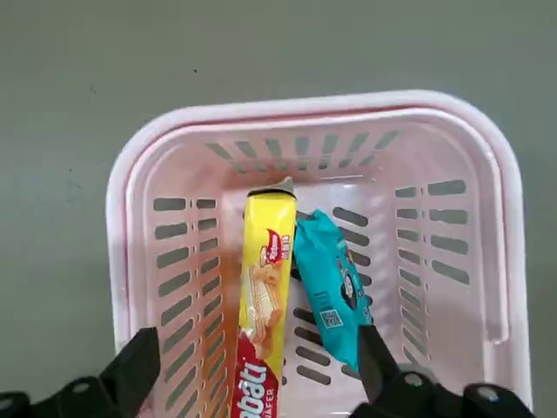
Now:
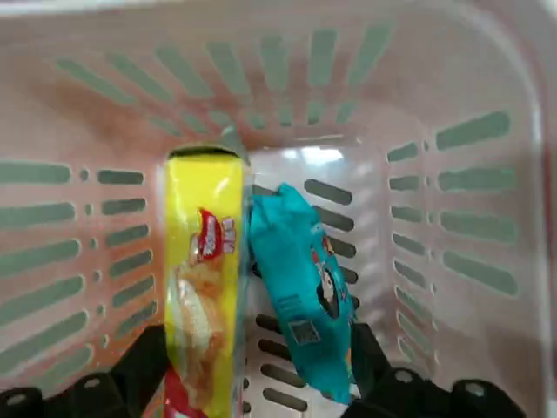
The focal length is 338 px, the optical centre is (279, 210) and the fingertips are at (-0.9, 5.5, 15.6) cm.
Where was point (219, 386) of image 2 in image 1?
[276, 346]
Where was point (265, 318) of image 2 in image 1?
[300, 310]
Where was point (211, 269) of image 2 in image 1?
[274, 268]
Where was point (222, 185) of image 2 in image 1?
[282, 214]
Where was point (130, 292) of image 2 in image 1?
[209, 285]
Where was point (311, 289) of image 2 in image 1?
[336, 288]
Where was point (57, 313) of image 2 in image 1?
[179, 295]
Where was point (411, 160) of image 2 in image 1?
[411, 198]
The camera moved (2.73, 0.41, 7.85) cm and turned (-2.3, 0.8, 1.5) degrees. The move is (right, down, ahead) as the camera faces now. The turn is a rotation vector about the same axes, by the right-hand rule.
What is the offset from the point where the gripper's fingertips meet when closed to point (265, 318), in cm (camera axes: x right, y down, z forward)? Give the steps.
Match in image 1: (300, 310)
Lens distortion: small
Without the rotation = (300, 310) rotated by (2.3, -0.8, -1.5) degrees = (297, 295)
Disparity in x = 297 - 265 = 32 px
Pixels from centre = 297 - 279 = 18 px
Depth = (focal length * move right - pixels from centre * move ahead) / disparity = (338 * 2.73 - 18 * 7.85) / 32 = (922.74 - 141.3) / 32 = 781.44 / 32 = 24.4 cm
Right of the camera = (x - centre x) * depth / focal length = (265 - 279) * 24.4 / 338 = -1.0 cm
Down from the camera = (y - centre y) * depth / focal length = (318 - 210) * 24.4 / 338 = 7.8 cm
From the fingertips = (right, down, depth) - fingertips = (-1.0, 7.8, 24.4) - (-0.9, 5.5, 15.6) = (-0.1, 2.3, 8.8) cm
Would the fingertips close on that exact spot? no
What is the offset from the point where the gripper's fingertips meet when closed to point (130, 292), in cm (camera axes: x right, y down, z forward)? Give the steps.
Match in image 1: (209, 285)
Lens distortion: small
Without the rotation = (209, 285) rotated by (2.3, -0.8, -1.5) degrees = (206, 273)
Disparity in x = 206 - 130 = 76 px
Pixels from centre = 206 - 279 = -73 px
Depth = (focal length * move right - pixels from centre * move ahead) / disparity = (338 * 2.73 - (-73) * 7.85) / 76 = (922.74 - (-573.05)) / 76 = 1495.79 / 76 = 19.7 cm
Right of the camera = (x - centre x) * depth / focal length = (130 - 279) * 19.7 / 338 = -8.7 cm
Down from the camera = (y - centre y) * depth / focal length = (292 - 210) * 19.7 / 338 = 4.8 cm
From the fingertips = (right, down, depth) - fingertips = (-8.7, 4.8, 19.7) - (-0.9, 5.5, 15.6) = (-7.8, -0.7, 4.1) cm
Would the fingertips close on that exact spot? no
